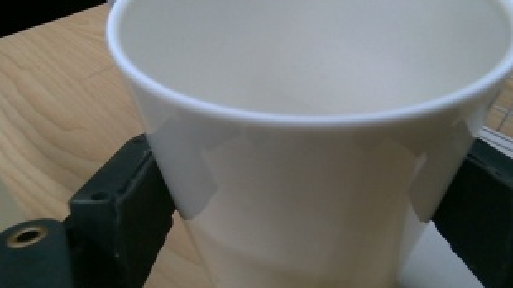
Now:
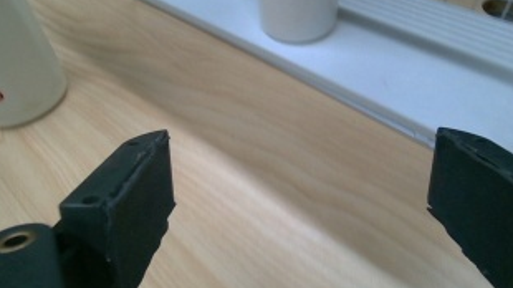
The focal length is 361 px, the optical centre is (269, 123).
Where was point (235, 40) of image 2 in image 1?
hidden
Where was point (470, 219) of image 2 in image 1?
on the gripper
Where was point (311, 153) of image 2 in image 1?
out of view
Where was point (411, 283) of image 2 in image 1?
out of view
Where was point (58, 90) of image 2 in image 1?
hidden
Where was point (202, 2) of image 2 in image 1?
hidden
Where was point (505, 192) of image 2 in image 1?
on the gripper
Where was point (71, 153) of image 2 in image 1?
out of view
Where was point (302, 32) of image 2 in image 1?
hidden
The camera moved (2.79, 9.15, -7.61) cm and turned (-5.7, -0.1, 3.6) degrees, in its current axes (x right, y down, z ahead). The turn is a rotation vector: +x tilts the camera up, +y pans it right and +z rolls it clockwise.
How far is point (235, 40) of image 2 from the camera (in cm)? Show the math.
Same point in image 1: hidden, so can't triangulate
Depth: about 31.6 cm
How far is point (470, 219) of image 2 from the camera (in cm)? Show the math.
Same point in image 1: it moves with the camera, so can't triangulate
Depth: about 8.0 cm
